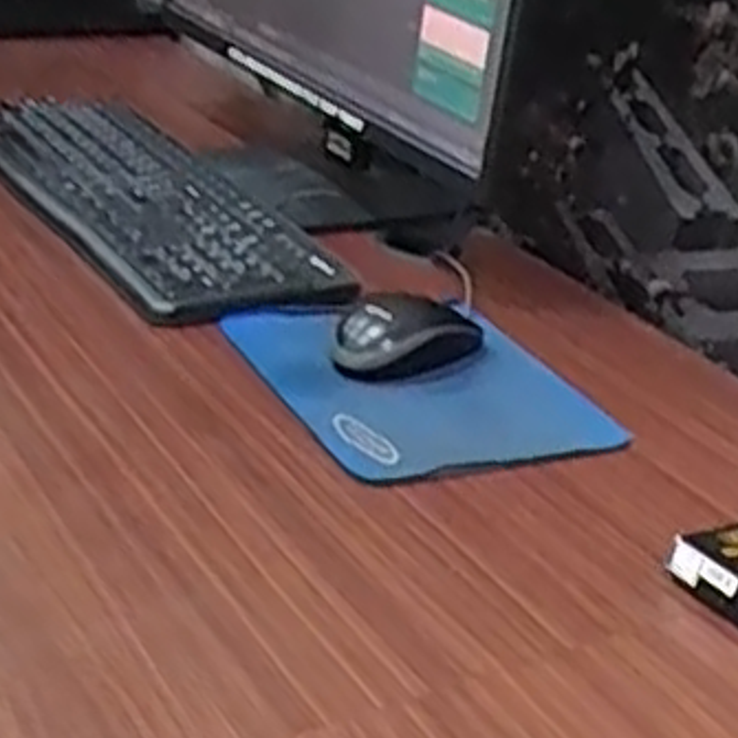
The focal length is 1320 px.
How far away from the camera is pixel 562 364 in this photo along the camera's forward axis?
34.27 inches

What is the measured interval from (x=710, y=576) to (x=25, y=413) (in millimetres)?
375

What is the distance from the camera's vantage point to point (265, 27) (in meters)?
1.118

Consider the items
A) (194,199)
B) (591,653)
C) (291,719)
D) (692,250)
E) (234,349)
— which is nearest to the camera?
(291,719)

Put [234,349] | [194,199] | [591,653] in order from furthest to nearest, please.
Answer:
[194,199] → [234,349] → [591,653]

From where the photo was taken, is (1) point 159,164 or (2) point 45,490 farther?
(1) point 159,164

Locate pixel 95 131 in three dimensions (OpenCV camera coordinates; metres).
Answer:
(-0.227, -0.195, 1.138)

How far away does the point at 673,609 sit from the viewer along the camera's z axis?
60.4cm

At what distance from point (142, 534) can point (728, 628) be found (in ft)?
0.905

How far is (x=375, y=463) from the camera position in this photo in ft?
2.283

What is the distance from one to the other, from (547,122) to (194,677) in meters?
0.652

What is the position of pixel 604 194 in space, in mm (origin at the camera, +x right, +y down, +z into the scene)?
(177, -129, 1006)

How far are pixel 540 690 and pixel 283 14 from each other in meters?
0.758

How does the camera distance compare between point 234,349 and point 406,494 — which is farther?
point 234,349

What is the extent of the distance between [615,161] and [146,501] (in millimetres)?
497

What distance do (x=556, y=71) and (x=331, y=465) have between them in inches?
18.19

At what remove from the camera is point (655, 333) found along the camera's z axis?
97.0cm

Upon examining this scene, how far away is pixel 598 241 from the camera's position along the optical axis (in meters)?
1.023

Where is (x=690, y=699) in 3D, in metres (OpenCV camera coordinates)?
(0.138, 0.141, 0.550)

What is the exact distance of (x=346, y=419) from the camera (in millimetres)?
730

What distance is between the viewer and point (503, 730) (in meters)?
0.517

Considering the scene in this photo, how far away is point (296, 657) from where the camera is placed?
0.528 meters

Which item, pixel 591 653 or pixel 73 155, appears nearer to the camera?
pixel 591 653
